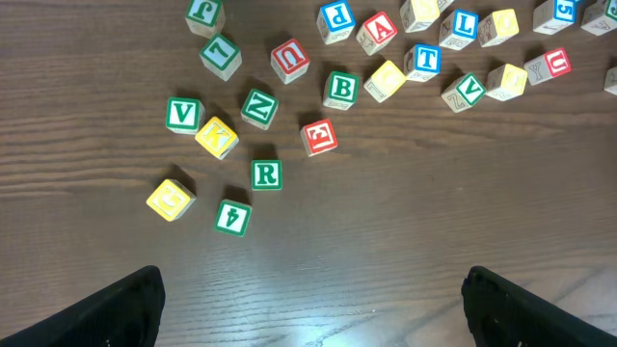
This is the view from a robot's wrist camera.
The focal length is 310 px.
Input: Would nudging the green cube @ (260,107) rightward in the camera's view give it more room from the yellow block @ (388,77)?
Output: no
Input: After mirroring the image top-to-bottom, which would appear higher, the green cube @ (260,107) or the green-edged block @ (234,211)?
Output: the green-edged block
Input: Suppose the yellow block @ (388,77) is pushed on its left side, camera view. Does it slide toward the yellow cube @ (217,138)?
Output: no
Input: If the gripper moved a little to the left in this view, would it get closer to the green cube @ (260,107)?
Output: yes
